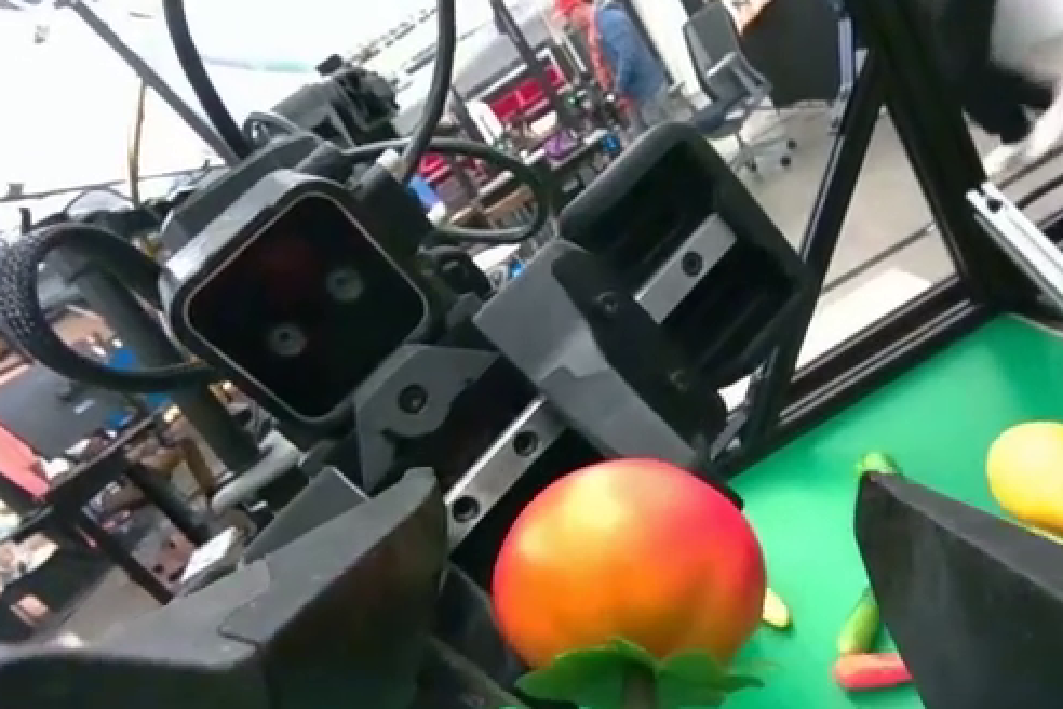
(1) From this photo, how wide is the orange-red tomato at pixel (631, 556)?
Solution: ~0.9 inches
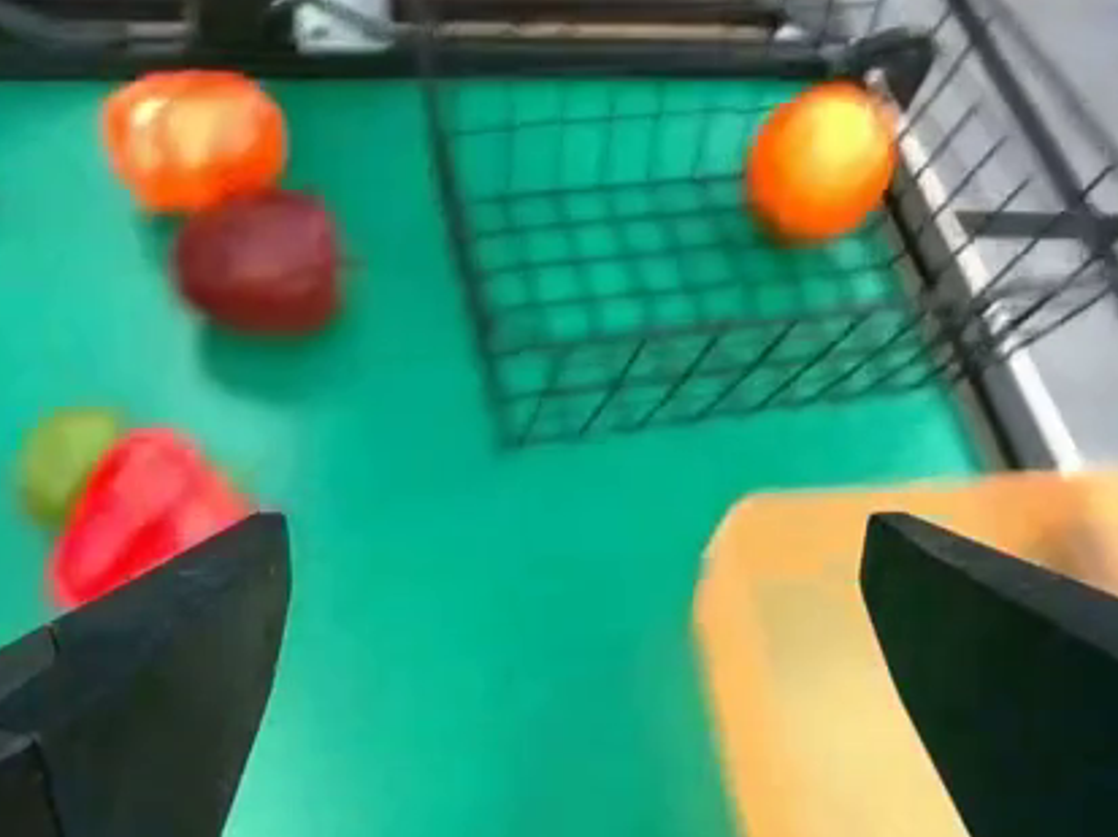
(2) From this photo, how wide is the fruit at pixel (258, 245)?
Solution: ~2.8 inches
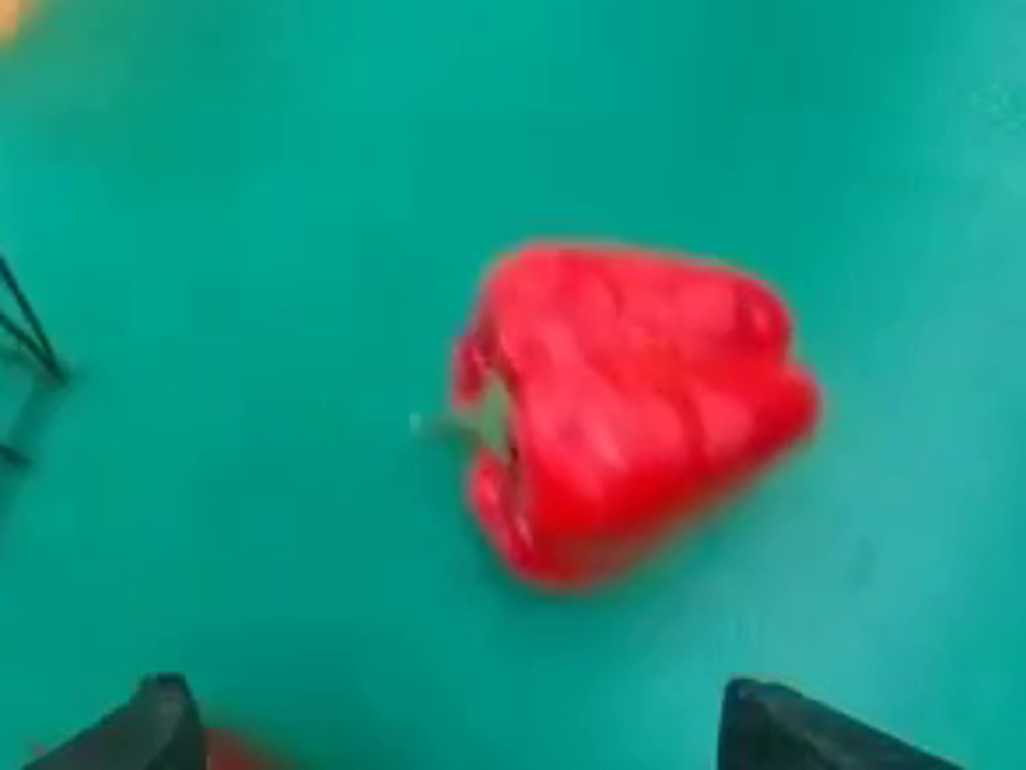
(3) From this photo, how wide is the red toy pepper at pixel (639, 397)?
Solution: ~2.9 inches
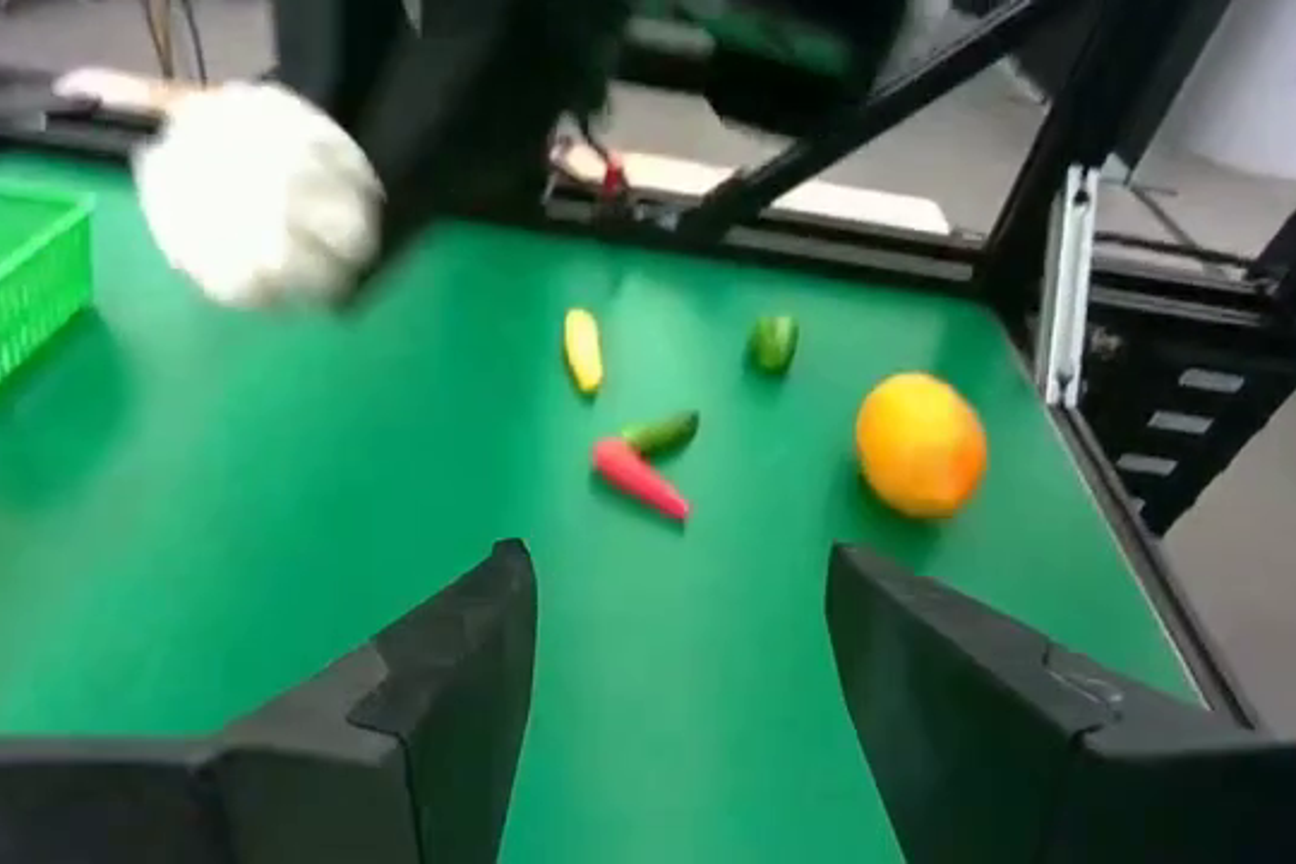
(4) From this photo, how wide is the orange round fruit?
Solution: ~2.5 inches
